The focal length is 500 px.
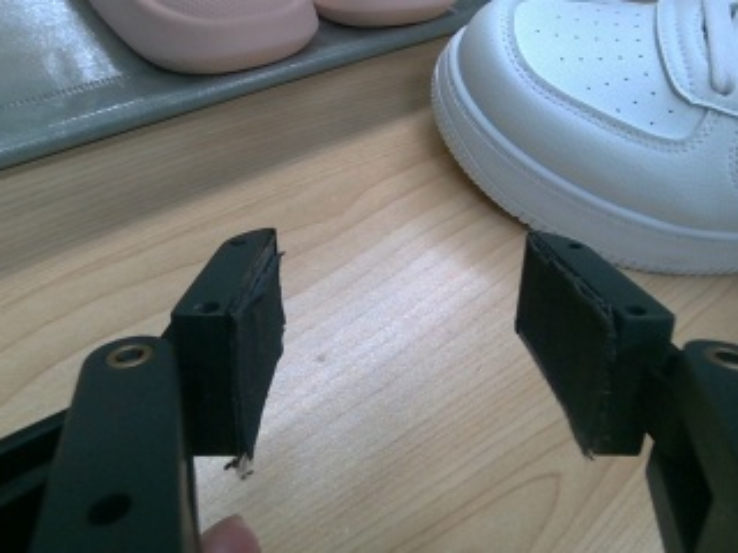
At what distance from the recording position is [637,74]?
0.185 meters

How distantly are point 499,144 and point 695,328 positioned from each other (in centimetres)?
11.2

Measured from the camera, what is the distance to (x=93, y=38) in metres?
0.220

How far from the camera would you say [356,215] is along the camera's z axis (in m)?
0.202

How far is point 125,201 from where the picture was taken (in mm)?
185

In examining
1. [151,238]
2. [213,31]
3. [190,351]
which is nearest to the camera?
[190,351]

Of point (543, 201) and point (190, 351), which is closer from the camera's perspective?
point (190, 351)

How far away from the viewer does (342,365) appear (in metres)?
0.168

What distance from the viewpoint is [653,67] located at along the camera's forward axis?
0.608 feet

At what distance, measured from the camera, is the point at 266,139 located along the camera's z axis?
0.215m

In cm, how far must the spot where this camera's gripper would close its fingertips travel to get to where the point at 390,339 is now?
7.4

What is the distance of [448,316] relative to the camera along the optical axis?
0.611 feet

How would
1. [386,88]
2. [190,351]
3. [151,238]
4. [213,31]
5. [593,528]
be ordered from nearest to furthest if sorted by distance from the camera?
[190,351], [593,528], [151,238], [213,31], [386,88]

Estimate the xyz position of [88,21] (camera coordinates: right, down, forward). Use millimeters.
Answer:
(-127, -116, 226)

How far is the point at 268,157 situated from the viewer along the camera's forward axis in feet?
0.686

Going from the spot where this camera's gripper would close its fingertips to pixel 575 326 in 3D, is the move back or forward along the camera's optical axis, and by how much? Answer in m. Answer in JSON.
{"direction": "back", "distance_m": 0.018}

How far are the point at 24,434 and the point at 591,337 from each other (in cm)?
8.7

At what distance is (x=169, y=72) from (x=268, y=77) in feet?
0.139

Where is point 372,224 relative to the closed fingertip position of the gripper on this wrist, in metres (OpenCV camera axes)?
(-0.003, -0.016, 0.094)

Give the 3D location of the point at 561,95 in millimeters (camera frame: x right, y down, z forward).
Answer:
(71, -67, 184)

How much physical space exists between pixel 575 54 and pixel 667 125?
0.141ft

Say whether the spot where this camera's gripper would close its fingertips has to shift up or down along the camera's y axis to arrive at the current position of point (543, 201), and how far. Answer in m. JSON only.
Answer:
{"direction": "up", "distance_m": 0.026}

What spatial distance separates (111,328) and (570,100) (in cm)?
17.8

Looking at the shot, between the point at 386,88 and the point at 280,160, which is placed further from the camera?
the point at 386,88

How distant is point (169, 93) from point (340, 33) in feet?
0.309

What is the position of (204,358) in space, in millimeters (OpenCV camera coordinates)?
(-26, 13, 78)
